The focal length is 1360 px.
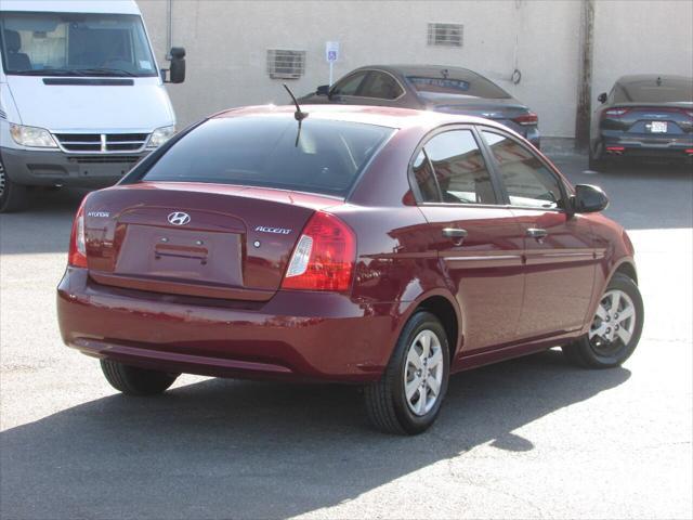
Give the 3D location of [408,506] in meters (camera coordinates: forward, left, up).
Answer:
(5.53, -0.25, -1.00)

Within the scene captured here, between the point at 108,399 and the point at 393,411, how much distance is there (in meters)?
1.64

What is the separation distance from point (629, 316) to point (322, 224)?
10.4ft

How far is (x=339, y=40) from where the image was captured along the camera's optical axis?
24469mm

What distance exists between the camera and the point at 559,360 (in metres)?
8.73

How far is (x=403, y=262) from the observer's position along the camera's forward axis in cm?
635

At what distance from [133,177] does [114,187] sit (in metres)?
0.28

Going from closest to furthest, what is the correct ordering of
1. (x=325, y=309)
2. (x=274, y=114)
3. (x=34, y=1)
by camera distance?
(x=325, y=309)
(x=274, y=114)
(x=34, y=1)

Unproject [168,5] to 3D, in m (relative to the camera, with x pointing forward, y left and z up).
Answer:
(23.77, 3.12, 4.45)

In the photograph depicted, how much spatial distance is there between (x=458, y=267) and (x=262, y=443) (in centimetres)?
132

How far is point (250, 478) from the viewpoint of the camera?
580 cm

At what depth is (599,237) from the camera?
8141mm

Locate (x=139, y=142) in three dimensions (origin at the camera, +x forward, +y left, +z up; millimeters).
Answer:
(14633, 2238, 1268)

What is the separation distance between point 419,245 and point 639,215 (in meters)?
10.5

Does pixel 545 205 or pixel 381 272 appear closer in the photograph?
pixel 381 272

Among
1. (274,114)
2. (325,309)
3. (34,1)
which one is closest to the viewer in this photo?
(325,309)

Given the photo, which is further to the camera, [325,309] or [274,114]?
[274,114]

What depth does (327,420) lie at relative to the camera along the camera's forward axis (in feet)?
22.5

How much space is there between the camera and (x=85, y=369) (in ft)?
25.6

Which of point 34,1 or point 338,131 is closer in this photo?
point 338,131

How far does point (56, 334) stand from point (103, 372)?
5.20 ft

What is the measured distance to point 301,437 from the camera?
654 centimetres

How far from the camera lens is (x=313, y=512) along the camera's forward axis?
5.39 metres
